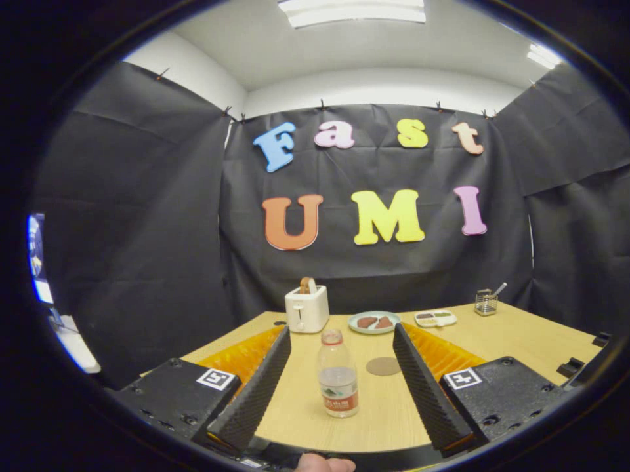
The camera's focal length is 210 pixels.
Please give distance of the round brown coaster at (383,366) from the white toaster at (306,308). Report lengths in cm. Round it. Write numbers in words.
Thirty-seven centimetres
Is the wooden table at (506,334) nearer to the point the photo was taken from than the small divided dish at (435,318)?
Yes
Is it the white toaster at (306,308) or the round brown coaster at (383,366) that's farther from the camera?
The white toaster
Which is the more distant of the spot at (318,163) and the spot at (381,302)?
The spot at (318,163)
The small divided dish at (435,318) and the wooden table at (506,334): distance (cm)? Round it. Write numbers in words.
Thirty centimetres
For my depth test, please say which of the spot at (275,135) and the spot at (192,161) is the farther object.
The spot at (275,135)
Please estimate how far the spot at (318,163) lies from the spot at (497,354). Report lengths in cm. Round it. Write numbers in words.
One hundred twenty-three centimetres
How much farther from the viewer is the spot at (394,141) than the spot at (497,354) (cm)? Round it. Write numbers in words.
Seventy-five centimetres
